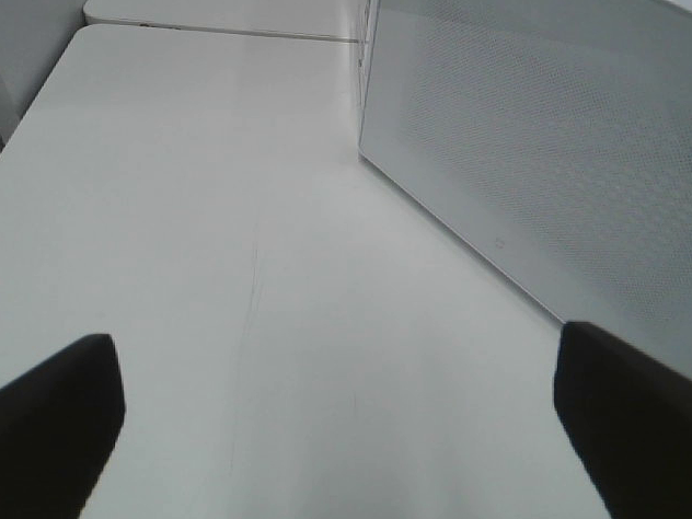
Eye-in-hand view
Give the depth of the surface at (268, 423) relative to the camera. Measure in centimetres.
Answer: 35.6 centimetres.
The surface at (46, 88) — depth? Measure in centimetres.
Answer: 57.7 centimetres.
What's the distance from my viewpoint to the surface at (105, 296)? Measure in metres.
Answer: 0.411 metres.
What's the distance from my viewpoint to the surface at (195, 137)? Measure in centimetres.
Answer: 53.8 centimetres.
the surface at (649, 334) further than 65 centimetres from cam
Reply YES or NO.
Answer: NO.
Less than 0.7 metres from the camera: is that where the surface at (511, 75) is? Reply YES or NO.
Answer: YES.
